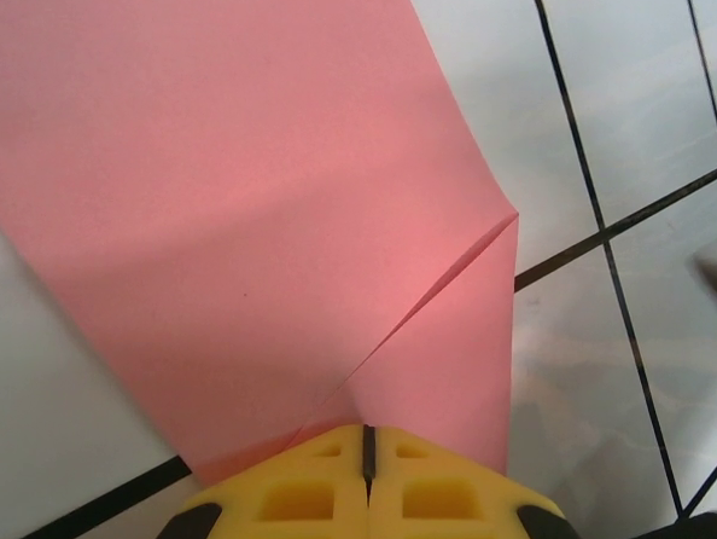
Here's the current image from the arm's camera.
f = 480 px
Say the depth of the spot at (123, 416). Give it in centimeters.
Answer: 7.5 cm.
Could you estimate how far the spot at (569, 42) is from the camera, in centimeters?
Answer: 14.7 cm.
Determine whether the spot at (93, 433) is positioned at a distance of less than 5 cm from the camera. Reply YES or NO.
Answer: NO.
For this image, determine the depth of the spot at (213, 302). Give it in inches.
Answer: 3.3 in.
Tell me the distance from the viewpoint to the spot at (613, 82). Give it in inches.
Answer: 6.2 in.
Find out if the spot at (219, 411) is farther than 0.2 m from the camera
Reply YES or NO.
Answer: NO.
